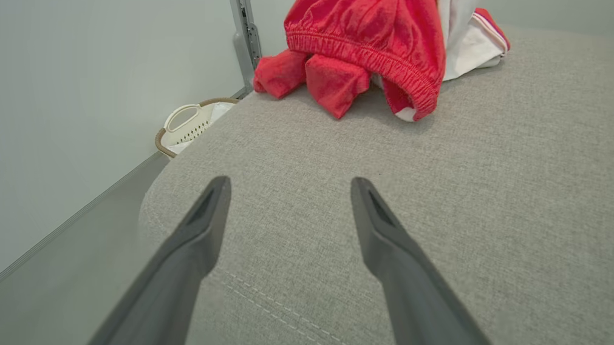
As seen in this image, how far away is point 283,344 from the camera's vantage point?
174mm

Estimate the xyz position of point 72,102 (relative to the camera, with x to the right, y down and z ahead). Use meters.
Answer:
(-0.485, -0.145, 0.564)

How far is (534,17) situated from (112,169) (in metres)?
0.991

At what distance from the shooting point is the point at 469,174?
215mm

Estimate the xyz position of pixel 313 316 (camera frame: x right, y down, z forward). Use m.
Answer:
(0.004, 0.085, 0.174)

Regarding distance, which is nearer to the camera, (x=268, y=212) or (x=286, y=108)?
(x=268, y=212)

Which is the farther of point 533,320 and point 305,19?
point 305,19

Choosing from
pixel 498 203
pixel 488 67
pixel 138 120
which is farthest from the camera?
pixel 138 120

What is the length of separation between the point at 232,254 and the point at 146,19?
2.205 feet

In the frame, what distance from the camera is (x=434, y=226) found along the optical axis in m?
0.194

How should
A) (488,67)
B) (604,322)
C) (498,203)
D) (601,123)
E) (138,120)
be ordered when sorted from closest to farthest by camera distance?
(604,322) < (498,203) < (601,123) < (488,67) < (138,120)

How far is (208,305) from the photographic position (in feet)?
0.646

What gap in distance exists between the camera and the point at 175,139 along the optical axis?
78.7 centimetres

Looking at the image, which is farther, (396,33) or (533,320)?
(396,33)

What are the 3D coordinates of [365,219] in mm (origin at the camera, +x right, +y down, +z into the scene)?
(18, 14, 90)

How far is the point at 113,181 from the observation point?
2.283 ft

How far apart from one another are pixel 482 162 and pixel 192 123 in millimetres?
754

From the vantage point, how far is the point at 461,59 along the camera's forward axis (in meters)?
0.293

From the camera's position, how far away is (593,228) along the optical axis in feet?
0.589

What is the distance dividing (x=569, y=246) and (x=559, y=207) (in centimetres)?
2.7

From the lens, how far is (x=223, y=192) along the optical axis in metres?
0.094

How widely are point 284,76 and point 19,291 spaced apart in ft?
2.470

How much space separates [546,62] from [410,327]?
354 millimetres
